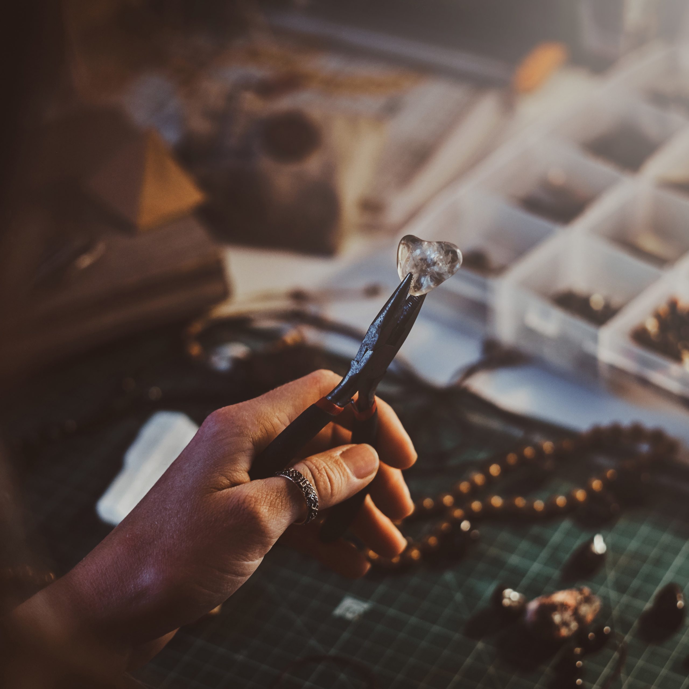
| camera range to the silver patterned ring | 41.4 cm. |
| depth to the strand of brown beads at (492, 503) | 54.3 cm. |
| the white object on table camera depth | 54.4 cm. |
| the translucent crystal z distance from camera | 38.2 cm. |
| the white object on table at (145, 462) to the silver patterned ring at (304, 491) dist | 15.6 cm. |
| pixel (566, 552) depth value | 52.5 cm. |
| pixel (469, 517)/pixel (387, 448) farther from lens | Pixel (469, 517). |
